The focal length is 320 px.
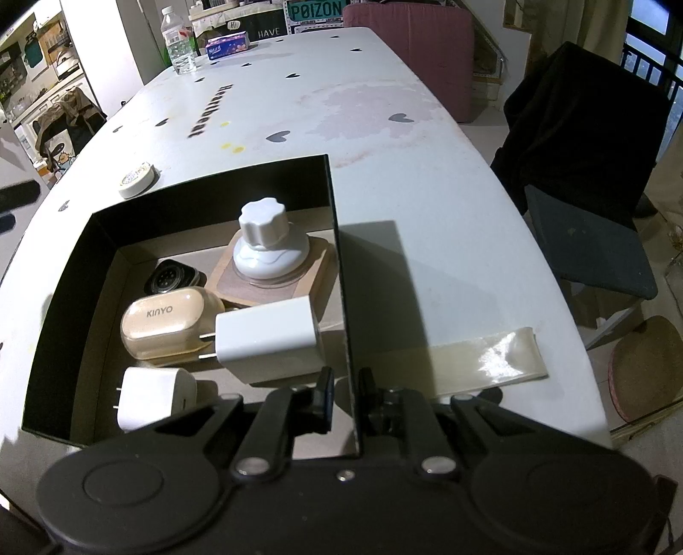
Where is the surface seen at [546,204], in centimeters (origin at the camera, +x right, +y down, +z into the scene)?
(51.7, -23.9, 69.3)

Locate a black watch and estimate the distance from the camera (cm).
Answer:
(171, 277), 20.8 cm

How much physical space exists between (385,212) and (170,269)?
6.85 inches

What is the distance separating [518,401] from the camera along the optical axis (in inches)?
6.29

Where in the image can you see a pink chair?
(409, 21)

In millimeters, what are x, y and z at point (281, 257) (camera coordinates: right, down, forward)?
(-41, -23, 187)

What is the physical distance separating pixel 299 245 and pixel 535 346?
0.520 ft

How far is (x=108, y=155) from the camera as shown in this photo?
1.282ft

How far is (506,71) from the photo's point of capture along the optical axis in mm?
1544

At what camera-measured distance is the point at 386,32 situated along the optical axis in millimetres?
1221

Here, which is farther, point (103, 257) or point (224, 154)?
point (224, 154)

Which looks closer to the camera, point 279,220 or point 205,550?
point 205,550

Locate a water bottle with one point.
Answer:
(176, 41)

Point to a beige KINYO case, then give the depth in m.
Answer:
(167, 325), 0.158 m

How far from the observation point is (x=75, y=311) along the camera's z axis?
16.1cm

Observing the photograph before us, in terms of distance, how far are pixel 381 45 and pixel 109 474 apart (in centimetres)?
81.7

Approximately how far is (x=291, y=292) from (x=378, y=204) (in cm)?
11.4

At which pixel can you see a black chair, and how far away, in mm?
[588, 171], 649 mm

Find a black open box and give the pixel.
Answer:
(65,273)

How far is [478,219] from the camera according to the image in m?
0.24

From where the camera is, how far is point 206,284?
0.654 ft

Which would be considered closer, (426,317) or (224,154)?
(426,317)

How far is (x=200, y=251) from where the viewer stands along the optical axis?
23.5 centimetres
